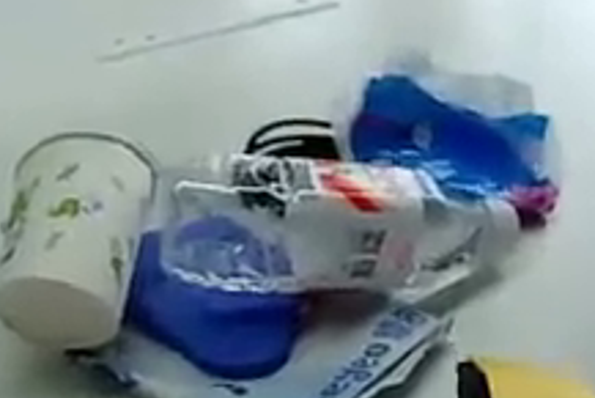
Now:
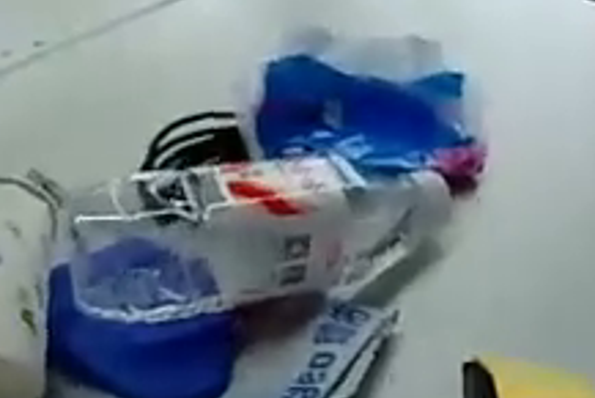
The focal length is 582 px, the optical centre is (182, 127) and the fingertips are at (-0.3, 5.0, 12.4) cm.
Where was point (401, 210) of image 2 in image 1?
[470, 229]
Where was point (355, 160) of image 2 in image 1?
[438, 179]
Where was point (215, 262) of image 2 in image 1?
[293, 246]
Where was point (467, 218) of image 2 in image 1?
[531, 251]
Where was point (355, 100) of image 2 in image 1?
[445, 128]
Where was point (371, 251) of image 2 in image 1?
[437, 263]
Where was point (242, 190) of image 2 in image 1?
[331, 183]
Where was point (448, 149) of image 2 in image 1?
[524, 186]
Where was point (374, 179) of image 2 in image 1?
[452, 198]
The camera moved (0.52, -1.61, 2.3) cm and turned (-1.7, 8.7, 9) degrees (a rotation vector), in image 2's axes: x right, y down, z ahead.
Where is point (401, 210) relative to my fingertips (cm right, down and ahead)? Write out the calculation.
In image 1: (470, 229)
Lens distortion: large, but it has little effect on this depth
Without the rotation = (470, 229) rotated by (1.7, -8.7, -9) degrees = (376, 169)
Disparity in y = 169 − 210 = -41 px
Pixels from centre = 169 − 127 = 42 px
Depth = (focal length × move down − pixels from centre × move ahead) ÷ disparity = (582 × (-1.61) − 42 × 2.3) ÷ (-41) = (-937.02 − 96.6) ÷ (-41) = -1033.62 ÷ (-41) = 25.2 cm
Right of the camera ≈ 10.0 cm
Down from the camera ≈ 3.8 cm
Offset = (right, down, depth) − fingertips = (10.0, 3.8, 25.2) − (-0.3, 5.0, 12.4) = (10.3, -1.2, 12.8) cm
Between the fingers? no
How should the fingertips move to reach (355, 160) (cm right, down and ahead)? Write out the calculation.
In image 1: (438, 179)
Lens distortion: large, but it has little effect on this depth
Without the rotation = (438, 179) rotated by (1.7, -8.7, -9) degrees = (342, 128)
Disparity in y = 128 − 160 = -32 px
Pixels from centre = 128 − 127 = 1 px
Depth = (focal length × move down − pixels from centre × move ahead) ÷ disparity = (582 × (-1.61) − 1 × 2.3) ÷ (-32) = (-937.02 − 2.3) ÷ (-32) = -939.32 ÷ (-32) = 29.4 cm
Right of the camera ≈ 9.0 cm
Down from the camera ≈ 1.7 cm
Offset = (right, down, depth) − fingertips = (9.0, 1.7, 29.4) − (-0.3, 5.0, 12.4) = (9.3, -3.3, 17.0) cm
Between the fingers? no
